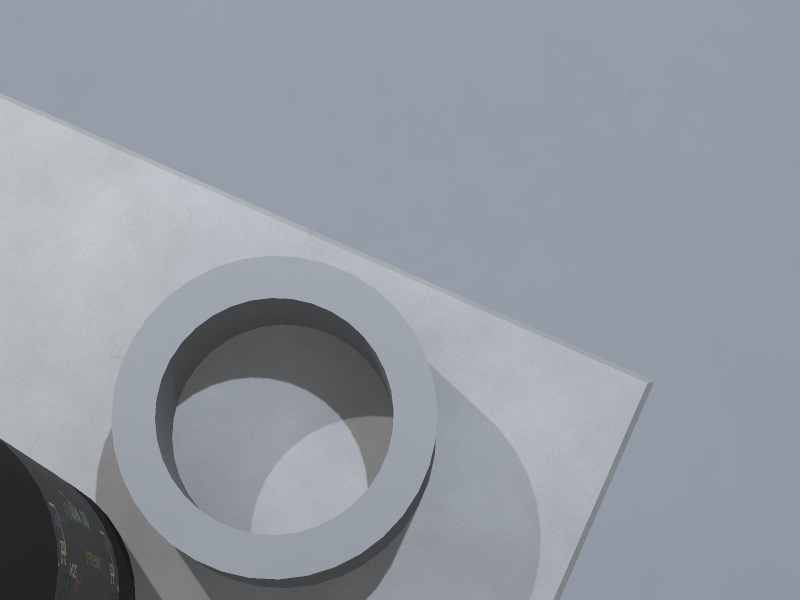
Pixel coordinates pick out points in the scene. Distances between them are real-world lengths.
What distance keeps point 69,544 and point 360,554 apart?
0.117 m

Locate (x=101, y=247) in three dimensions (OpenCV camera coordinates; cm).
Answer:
(-10.3, -1.8, 73.4)

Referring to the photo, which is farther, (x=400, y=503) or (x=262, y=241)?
(x=262, y=241)

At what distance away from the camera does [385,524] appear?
0.667 meters

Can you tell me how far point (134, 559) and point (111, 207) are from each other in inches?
4.81

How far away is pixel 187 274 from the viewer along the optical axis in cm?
73.2

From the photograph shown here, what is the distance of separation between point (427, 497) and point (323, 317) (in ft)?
0.238

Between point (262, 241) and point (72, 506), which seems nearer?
point (72, 506)

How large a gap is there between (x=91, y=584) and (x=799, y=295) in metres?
0.833

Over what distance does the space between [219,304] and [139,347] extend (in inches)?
1.14

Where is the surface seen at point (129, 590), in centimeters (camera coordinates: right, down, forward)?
(-8.9, 9.6, 69.8)

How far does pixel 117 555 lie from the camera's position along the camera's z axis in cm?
68.2

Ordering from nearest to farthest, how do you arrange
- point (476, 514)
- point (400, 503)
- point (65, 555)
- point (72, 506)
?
point (65, 555), point (72, 506), point (400, 503), point (476, 514)

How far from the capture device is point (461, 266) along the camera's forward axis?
1.372m

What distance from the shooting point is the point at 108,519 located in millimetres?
710

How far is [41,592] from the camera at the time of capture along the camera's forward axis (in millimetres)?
537

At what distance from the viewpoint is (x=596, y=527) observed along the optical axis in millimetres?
1339

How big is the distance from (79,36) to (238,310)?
75.3 cm

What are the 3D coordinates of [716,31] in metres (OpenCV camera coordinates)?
(0.209, -0.177, 1.401)

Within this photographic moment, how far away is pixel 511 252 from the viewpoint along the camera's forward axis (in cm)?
137.4

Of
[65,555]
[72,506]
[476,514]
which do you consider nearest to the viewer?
[65,555]

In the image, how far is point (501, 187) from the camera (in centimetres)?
138.2
